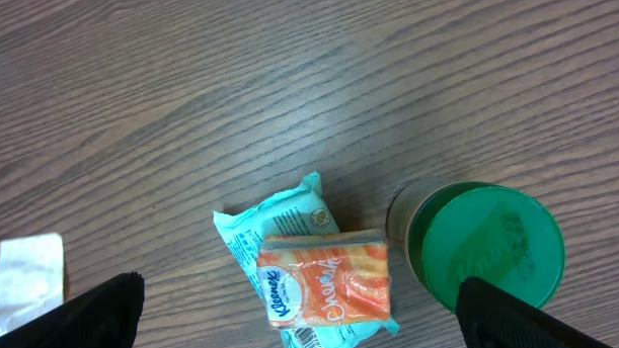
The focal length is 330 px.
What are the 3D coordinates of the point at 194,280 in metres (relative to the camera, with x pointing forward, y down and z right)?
(0.244, 0.080, -0.087)

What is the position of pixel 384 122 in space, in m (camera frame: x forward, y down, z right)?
(0.236, -0.037, 0.053)

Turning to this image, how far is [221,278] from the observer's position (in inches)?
9.59

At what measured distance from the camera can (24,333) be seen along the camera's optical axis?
0.059m

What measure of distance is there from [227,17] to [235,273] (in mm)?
189

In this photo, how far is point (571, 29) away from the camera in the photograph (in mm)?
229

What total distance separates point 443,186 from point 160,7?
0.765 feet

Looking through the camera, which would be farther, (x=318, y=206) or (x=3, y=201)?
(x=3, y=201)

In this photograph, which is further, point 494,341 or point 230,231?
point 230,231

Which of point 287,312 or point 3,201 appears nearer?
point 287,312

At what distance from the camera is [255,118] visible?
23.9 centimetres

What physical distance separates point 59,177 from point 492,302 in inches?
11.45

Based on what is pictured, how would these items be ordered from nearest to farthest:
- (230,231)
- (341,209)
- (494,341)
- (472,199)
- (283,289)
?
(494,341), (472,199), (283,289), (230,231), (341,209)

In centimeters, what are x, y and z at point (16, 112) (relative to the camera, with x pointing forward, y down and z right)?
(24.6, -4.7, -22.6)

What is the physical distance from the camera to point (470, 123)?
233mm

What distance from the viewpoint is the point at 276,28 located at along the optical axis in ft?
0.776

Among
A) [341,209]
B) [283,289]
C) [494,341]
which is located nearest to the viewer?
[494,341]

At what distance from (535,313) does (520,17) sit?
0.233m

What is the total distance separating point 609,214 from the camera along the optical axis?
231mm

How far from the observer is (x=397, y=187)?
23.7 centimetres

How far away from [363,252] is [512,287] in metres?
0.072

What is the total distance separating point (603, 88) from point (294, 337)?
27.3cm

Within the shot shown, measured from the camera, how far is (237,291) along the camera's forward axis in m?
0.243
